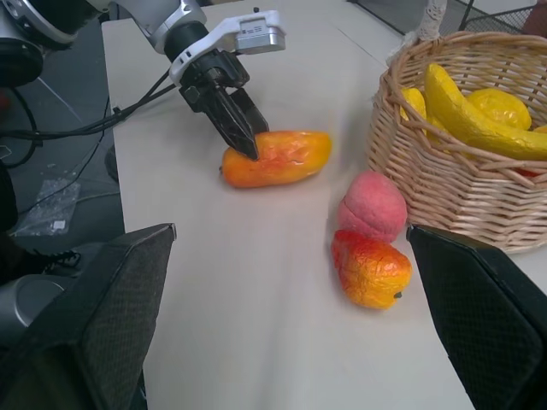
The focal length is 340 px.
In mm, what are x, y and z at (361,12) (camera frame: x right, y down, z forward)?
(174, -364, 636)

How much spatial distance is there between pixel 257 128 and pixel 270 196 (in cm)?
7.0

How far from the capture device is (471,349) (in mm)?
70

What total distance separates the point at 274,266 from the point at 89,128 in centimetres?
29.1

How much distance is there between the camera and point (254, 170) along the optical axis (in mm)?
329

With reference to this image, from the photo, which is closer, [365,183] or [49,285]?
[365,183]

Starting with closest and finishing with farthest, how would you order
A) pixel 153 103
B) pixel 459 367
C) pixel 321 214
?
pixel 459 367 → pixel 321 214 → pixel 153 103

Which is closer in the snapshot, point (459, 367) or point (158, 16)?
point (459, 367)

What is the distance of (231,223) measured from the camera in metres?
0.328

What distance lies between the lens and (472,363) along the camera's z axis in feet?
0.230

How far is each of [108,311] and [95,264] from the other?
0.038ft

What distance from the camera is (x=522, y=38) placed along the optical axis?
1.079ft

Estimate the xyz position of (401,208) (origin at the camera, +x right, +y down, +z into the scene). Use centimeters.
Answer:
(10.5, 0.3, 26.8)

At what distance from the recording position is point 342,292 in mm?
277

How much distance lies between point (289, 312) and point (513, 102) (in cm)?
31.0

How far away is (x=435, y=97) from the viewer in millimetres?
322

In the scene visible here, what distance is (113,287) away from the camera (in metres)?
0.063

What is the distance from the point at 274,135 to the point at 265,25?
0.317 feet

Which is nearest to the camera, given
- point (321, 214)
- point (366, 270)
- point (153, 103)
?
point (366, 270)

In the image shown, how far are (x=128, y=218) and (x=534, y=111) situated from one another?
43.4 centimetres

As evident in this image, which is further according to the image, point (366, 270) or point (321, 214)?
point (321, 214)

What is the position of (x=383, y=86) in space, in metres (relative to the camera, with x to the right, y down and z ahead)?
(0.100, -0.104, 0.296)

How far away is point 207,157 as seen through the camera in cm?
38.8
